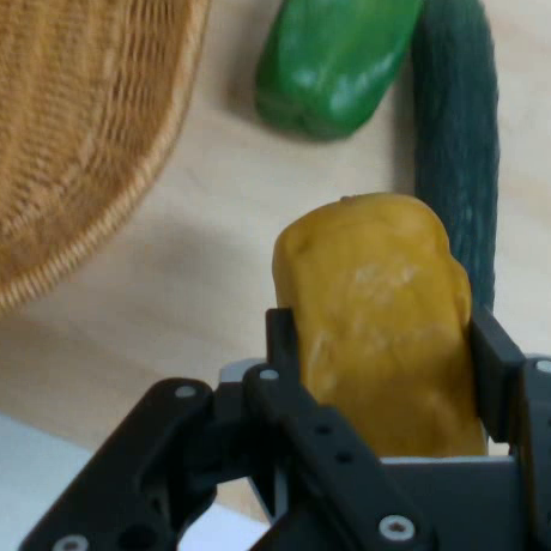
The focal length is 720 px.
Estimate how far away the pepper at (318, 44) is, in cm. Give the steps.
Real size ≈ 5.9 cm
Opposite edges: (272, 28), (395, 71)
Size in pixels = sqrt((395 - 272)^2 + (71 - 28)^2) = 130 px
Depth = focal length * real size / size in pixels = 720 * 5.9 / 130 = 32.7 cm
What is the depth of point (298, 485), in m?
0.116
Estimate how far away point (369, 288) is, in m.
0.187
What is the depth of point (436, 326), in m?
0.182
